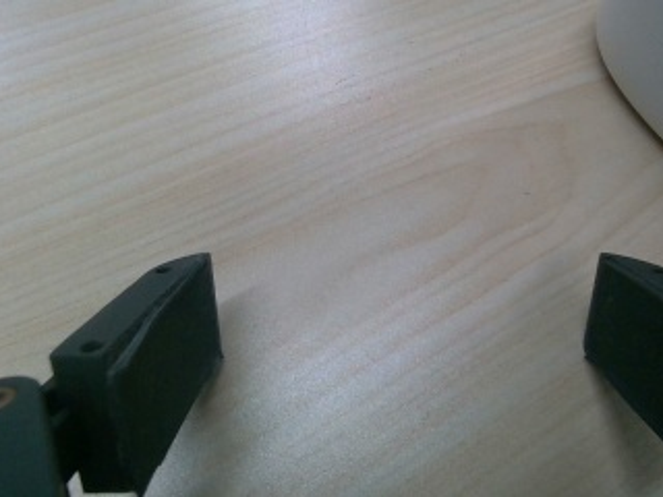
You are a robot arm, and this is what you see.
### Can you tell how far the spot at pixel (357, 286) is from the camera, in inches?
4 inches

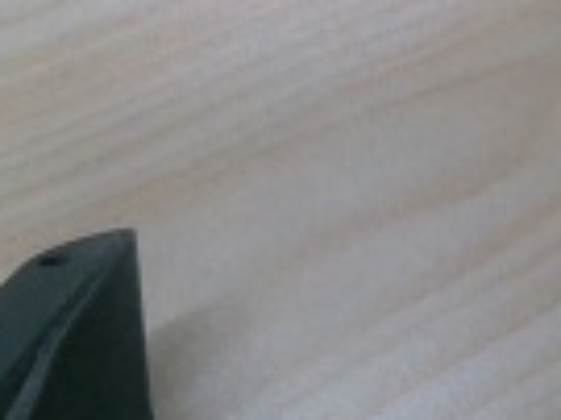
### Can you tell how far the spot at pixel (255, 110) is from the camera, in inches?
5 inches

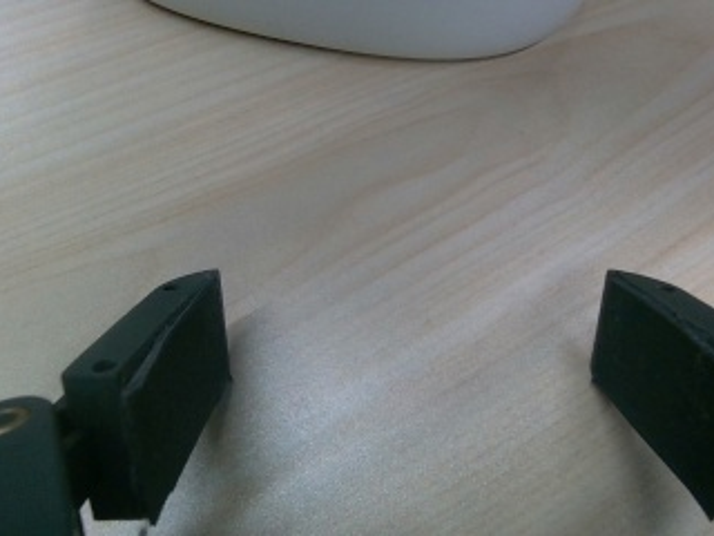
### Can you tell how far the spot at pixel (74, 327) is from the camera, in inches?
4 inches

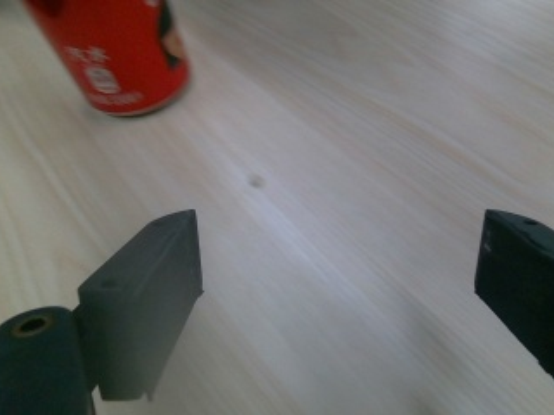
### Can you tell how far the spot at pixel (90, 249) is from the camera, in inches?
6 inches

